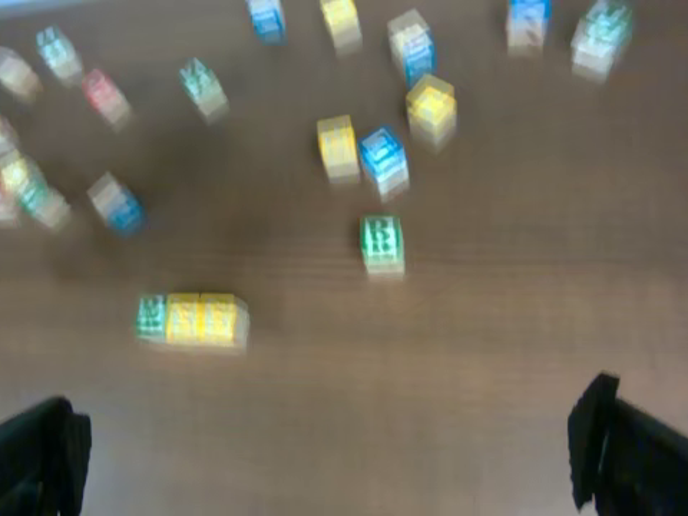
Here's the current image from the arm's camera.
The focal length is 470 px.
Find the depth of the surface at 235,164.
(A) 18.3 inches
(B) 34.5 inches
A

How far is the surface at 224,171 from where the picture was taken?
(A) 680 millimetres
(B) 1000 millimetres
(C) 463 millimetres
C

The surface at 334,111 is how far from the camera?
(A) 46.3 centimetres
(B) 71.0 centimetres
A

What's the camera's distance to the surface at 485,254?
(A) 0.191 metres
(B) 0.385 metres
B

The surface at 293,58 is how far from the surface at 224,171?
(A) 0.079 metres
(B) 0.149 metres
B

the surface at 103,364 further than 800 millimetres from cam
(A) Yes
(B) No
B

